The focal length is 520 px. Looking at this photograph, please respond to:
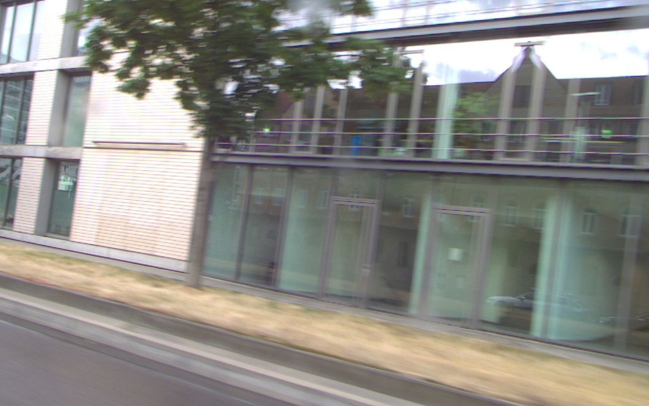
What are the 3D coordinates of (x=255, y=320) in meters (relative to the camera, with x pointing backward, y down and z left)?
(-6.86, 1.51, 0.93)

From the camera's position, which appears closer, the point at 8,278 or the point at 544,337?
the point at 8,278

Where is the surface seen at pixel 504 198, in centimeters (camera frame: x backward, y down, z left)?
(-1542, -10, -493)

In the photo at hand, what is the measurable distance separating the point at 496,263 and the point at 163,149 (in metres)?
11.7

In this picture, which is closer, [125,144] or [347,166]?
[347,166]

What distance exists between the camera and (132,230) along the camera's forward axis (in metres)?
18.4

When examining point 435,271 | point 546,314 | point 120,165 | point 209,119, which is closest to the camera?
point 209,119

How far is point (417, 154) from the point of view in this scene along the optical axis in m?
18.5

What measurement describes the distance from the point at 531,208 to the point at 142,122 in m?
13.2

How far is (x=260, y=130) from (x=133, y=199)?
9615mm

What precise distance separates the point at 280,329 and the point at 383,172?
9611 mm

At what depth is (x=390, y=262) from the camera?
1999 centimetres

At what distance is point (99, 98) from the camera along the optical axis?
1998cm

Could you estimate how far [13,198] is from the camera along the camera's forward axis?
840 inches

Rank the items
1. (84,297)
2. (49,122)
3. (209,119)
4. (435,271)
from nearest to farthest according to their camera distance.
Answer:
(84,297) < (209,119) < (435,271) < (49,122)

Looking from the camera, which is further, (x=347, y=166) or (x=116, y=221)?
(x=116, y=221)

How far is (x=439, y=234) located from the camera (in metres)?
15.4

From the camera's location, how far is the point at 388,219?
782 inches

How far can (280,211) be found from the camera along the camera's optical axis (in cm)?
2033

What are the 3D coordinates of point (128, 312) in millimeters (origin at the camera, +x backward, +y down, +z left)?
(-6455, 1359, 2547)

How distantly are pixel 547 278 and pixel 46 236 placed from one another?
18693 millimetres

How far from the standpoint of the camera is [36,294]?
23.6 ft

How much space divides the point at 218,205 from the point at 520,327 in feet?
33.4
